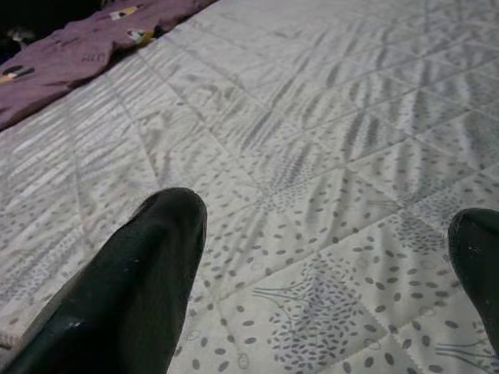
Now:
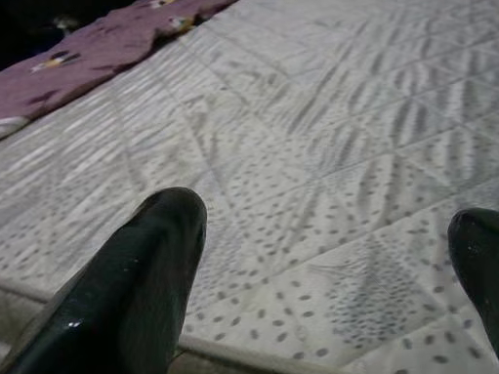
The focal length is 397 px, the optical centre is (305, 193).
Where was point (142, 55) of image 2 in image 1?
[99, 69]
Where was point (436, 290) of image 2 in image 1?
[377, 310]
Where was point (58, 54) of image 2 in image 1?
[11, 69]
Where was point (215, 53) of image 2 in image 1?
[174, 66]
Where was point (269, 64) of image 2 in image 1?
[226, 78]
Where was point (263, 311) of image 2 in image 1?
[206, 339]
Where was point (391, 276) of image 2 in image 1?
[335, 297]
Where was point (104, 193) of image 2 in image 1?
[50, 219]
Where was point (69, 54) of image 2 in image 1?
[23, 69]
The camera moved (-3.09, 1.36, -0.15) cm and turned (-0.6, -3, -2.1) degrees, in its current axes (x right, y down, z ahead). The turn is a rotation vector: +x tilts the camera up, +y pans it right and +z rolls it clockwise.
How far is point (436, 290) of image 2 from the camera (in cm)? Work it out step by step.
Same point in image 1: (377, 310)
Lens distortion: small
Corrected for the turn = (377, 310) rotated by (0.6, 3, 2.1) degrees = (394, 310)
Parallax in x = 394 - 436 = -42 px
Pixels from centre = 394 - 305 = 89 px
Depth = (focal length × move right - pixels from centre × move ahead) / parallax = (397 × (-3.09) - 89 × (-0.15)) / (-42) = (-1226.73 - (-13.35)) / (-42) = -1213.38 / (-42) = 28.9 cm
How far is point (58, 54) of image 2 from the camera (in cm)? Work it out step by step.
Same point in image 1: (11, 69)
Lens distortion: small
Corrected for the turn = (11, 69) rotated by (0.6, 3, 2.1) degrees = (46, 59)
Parallax in x = 46 - 58 = -12 px
Pixels from centre = 46 - 305 = -259 px
Depth = (focal length × move right - pixels from centre × move ahead) / parallax = (397 × (-3.09) - (-259) × (-0.15)) / (-12) = (-1226.73 - 38.85) / (-12) = -1265.58 / (-12) = 105.5 cm
